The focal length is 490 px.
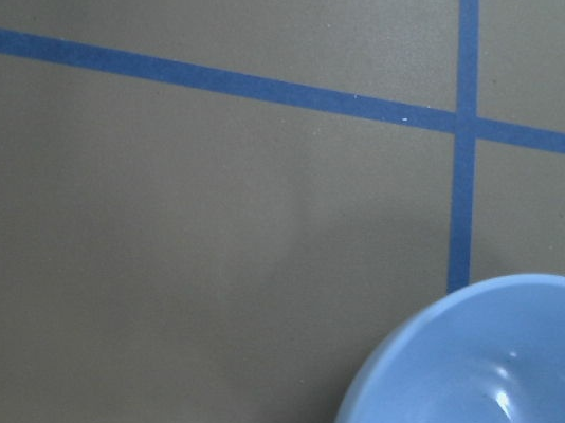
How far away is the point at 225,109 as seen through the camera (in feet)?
0.659

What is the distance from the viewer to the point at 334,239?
0.199 m

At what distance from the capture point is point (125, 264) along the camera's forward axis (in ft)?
0.609

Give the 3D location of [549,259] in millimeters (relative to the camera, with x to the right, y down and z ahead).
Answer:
(117, 21, 213)

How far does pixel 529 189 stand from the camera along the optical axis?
0.216m

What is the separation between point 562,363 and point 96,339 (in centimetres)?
17.3

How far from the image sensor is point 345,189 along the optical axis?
203 millimetres

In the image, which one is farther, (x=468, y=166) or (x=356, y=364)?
(x=468, y=166)

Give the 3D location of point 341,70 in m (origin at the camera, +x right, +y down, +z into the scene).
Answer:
(0.025, -0.061, 0.211)

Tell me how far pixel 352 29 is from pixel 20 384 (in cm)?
19.1

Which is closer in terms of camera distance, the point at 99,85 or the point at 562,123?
the point at 99,85

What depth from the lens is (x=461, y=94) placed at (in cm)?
21.8

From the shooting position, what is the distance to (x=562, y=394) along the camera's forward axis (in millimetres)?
184

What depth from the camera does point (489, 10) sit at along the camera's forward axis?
227 mm

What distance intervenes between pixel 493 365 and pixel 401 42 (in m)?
0.141

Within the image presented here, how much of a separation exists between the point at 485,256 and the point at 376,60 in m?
0.097

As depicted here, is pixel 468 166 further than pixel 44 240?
Yes

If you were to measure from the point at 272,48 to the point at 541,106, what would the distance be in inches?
4.97

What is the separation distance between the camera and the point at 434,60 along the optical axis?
21.9 cm

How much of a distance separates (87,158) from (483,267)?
167mm

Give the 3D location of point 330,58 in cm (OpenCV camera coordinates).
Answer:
(2.1, -6.6, 21.1)
